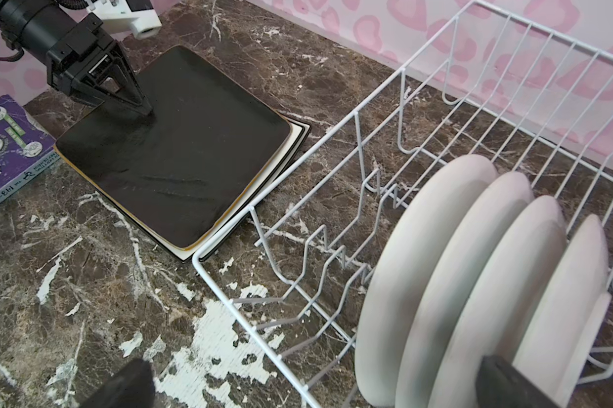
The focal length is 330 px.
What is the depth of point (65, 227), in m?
0.41
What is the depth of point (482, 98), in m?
0.49
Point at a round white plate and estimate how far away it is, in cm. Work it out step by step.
Location: (442, 202)
Opposite edges: (359, 390), (465, 155)
Apparent size = √((465 - 359)² + (390 - 155)²) = 258 px
Actual size ≈ 15.9 cm
Distance from the camera = focal length · actual size / apparent size = 330 · 15.9 / 258 = 20.3 cm
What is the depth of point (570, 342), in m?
0.18
